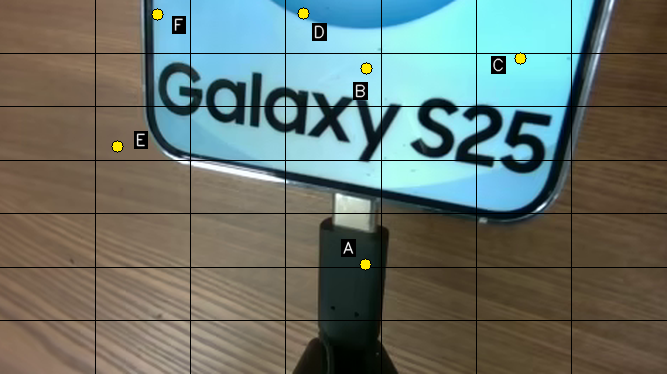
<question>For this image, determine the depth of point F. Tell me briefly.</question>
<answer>Somewhere near 7.5 cm.</answer>
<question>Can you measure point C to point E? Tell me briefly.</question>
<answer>Approximately 38.1 cm.</answer>
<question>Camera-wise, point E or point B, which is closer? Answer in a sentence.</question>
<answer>Point B is the nearer one.</answer>
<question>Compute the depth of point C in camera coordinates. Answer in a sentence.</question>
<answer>I'd say 6.1 cm.</answer>
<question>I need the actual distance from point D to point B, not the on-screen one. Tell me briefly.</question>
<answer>~1.3 cm</answer>
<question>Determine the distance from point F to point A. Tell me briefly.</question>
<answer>5.4 cm</answer>
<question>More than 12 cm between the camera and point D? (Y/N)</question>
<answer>N</answer>
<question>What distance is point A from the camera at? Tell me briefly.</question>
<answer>8.0 cm.</answer>
